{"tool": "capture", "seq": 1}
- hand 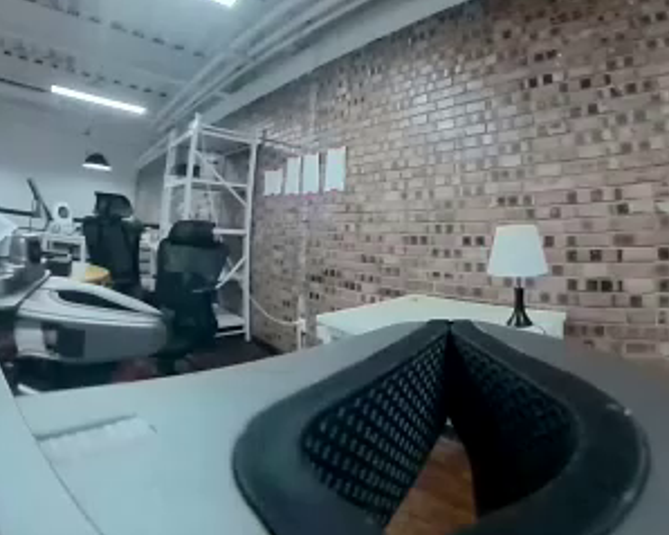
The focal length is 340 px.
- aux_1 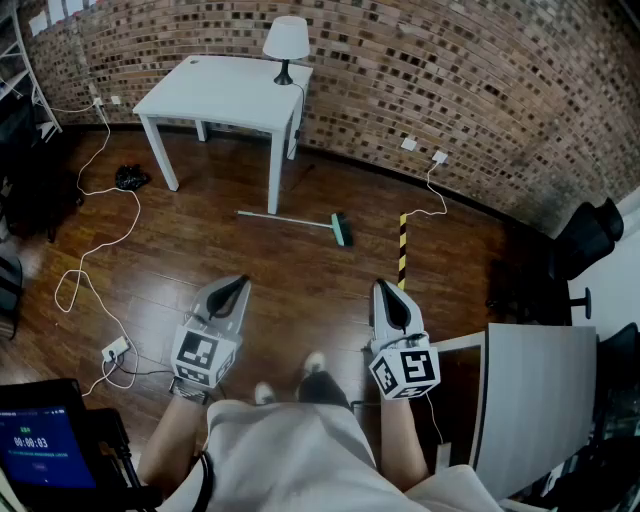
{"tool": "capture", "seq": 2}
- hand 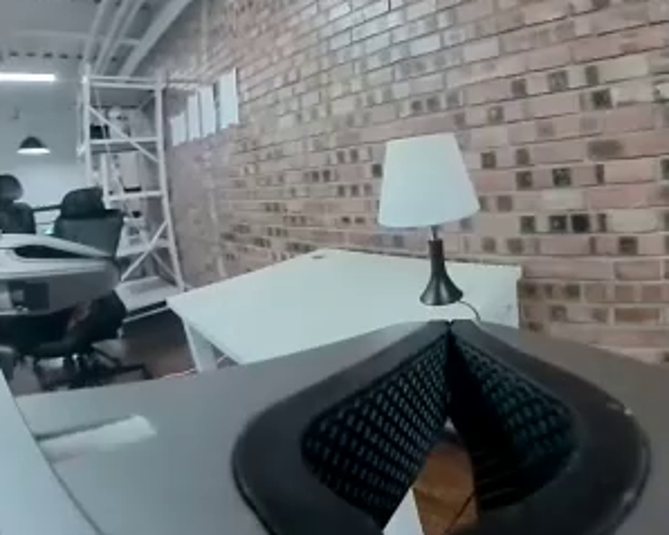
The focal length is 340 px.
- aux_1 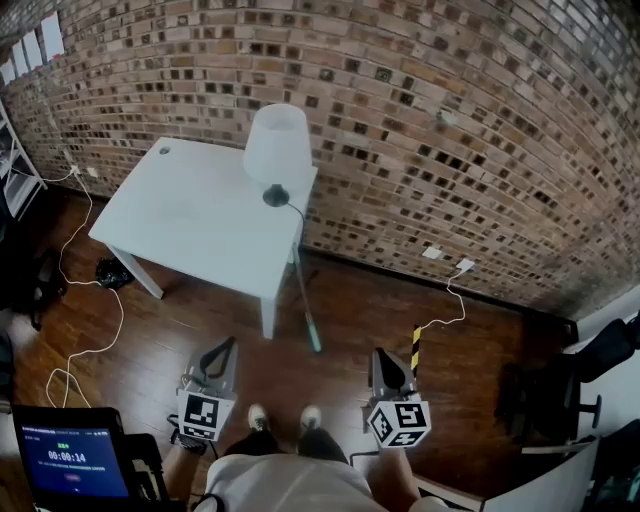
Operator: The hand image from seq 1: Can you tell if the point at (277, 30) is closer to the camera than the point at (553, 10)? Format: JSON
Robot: {"answer": false}
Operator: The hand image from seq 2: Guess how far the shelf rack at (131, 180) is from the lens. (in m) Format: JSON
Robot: {"answer_m": 3.27}
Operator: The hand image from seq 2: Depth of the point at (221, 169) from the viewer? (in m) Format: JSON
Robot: {"answer_m": 1.98}
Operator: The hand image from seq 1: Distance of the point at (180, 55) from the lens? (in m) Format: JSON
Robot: {"answer_m": 3.61}
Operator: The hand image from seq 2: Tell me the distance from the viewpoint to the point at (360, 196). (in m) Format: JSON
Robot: {"answer_m": 1.19}
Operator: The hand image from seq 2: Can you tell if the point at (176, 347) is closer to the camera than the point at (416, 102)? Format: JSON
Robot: {"answer": false}
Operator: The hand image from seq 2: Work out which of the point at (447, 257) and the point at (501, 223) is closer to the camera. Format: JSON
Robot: {"answer": "point at (501, 223)"}
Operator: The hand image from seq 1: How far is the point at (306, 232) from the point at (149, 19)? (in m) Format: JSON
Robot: {"answer_m": 2.76}
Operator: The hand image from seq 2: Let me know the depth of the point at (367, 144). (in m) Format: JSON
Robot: {"answer_m": 1.10}
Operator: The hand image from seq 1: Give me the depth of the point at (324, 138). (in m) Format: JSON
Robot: {"answer_m": 2.40}
